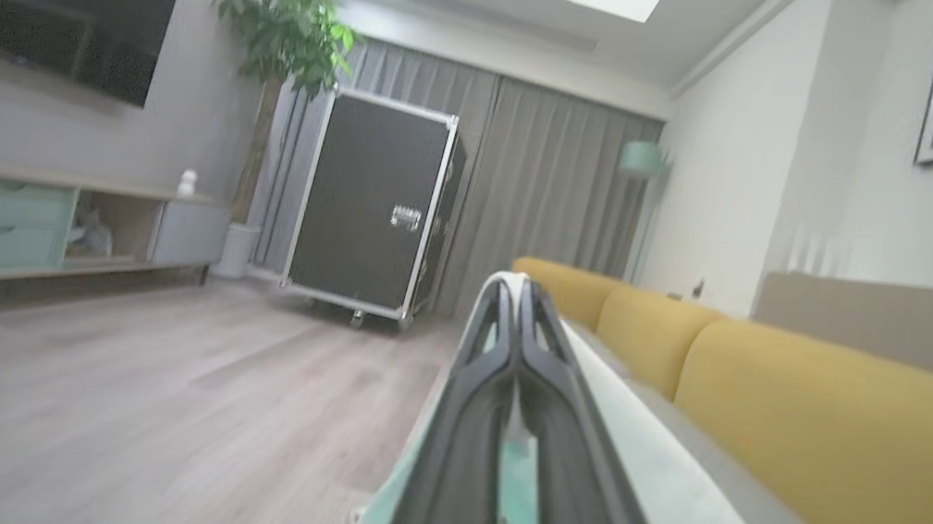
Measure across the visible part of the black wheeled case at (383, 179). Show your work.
Actual size ≈ 118.2 cm
Edge pixels: (350, 308), (404, 102)
Size in pixels = √((404 - 350)² + (308 - 102)²) = 213 px
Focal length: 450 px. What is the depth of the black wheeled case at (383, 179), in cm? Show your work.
Depth = focal length · actual size / size in pixels = 450 · 118.2 / 213 = 249.7 cm
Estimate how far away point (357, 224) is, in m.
2.507
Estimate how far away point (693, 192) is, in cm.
275.3
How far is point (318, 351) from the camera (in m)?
2.033
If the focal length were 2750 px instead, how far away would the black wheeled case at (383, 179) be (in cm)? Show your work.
Depth = focal length · actual size / size in pixels = 2750 · 118.2 / 213 = 1526.1 cm
